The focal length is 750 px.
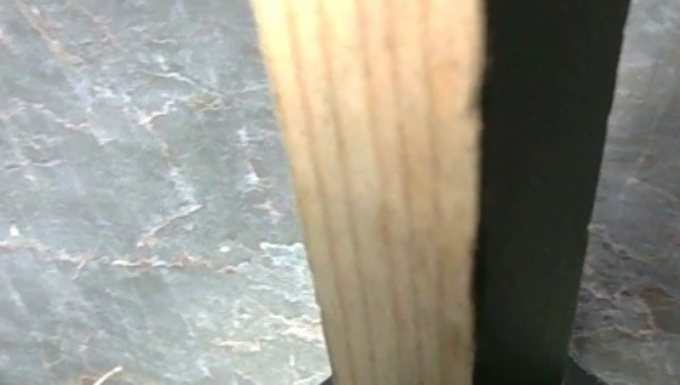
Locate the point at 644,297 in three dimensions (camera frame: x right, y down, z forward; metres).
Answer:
(0.055, 0.019, 0.127)

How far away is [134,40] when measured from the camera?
0.186 meters

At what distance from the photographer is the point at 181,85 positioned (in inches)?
7.18

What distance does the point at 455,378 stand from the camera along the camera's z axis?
0.195 ft

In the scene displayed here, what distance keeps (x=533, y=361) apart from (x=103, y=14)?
152 millimetres

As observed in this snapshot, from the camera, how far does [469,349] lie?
5.7 cm

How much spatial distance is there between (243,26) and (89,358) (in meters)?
0.162

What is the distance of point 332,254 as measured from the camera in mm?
59

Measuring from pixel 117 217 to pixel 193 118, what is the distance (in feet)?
0.180

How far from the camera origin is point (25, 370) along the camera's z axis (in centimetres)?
31.8

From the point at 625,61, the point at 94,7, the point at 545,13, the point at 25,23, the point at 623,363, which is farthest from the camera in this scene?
the point at 25,23

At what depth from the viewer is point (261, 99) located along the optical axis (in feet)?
0.550

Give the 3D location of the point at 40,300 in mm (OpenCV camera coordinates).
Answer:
(-102, 38, 280)

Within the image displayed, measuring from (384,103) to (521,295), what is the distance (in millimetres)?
21

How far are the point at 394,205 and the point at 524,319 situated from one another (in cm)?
1.9

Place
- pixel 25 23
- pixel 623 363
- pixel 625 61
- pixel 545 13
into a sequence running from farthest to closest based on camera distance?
pixel 25 23 > pixel 623 363 > pixel 625 61 > pixel 545 13

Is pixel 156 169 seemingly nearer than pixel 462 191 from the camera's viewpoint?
No

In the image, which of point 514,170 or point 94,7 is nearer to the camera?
point 514,170

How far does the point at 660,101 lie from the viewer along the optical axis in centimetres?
11.2

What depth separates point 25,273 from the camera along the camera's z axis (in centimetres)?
27.8

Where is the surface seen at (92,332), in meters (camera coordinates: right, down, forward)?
(-0.081, 0.047, 0.267)
